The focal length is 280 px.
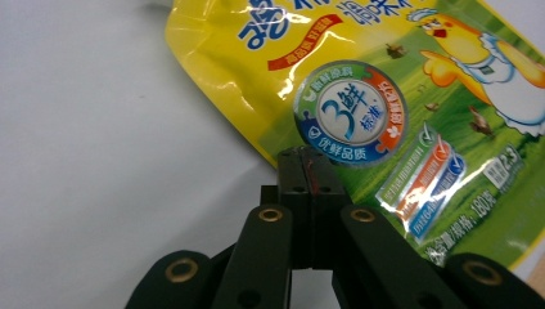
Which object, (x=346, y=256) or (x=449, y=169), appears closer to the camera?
(x=346, y=256)

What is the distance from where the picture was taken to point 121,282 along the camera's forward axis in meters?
0.096

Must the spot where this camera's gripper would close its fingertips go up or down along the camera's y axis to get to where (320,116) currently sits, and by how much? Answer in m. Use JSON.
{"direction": "up", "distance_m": 0.022}

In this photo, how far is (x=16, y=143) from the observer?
110 mm

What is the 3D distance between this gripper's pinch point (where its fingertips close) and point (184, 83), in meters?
0.066

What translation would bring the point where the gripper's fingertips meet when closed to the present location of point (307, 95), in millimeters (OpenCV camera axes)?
(5, -31, 0)

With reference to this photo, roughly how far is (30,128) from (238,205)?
0.091 meters

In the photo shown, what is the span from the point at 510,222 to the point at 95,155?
0.507 feet

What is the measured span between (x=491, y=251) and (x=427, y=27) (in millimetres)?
101

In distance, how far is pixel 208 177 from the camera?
0.372ft

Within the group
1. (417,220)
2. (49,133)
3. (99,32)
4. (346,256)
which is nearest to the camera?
(346,256)

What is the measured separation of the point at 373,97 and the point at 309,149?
4.0 cm

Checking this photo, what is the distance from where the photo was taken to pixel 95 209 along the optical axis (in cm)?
10.4

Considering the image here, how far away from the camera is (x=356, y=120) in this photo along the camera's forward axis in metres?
0.111

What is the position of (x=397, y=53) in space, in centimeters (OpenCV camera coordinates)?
(5.4, -4.4, 12.0)

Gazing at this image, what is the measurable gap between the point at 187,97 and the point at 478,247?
0.124 meters

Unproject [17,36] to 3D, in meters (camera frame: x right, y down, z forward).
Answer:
(-0.119, -0.055, 0.129)

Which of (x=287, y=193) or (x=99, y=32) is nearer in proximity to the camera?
(x=287, y=193)

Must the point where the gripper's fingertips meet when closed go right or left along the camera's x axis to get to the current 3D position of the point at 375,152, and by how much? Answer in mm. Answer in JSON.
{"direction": "right", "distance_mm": 31}

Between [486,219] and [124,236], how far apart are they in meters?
0.125

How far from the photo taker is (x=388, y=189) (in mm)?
90

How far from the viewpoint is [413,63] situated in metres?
0.118

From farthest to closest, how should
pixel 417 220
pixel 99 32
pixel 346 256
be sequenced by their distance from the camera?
pixel 99 32 → pixel 417 220 → pixel 346 256

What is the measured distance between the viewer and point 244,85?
0.331 ft

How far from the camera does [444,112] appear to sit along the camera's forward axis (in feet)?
0.370

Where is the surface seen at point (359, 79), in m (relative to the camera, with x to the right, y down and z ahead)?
(0.035, -0.031, 0.114)
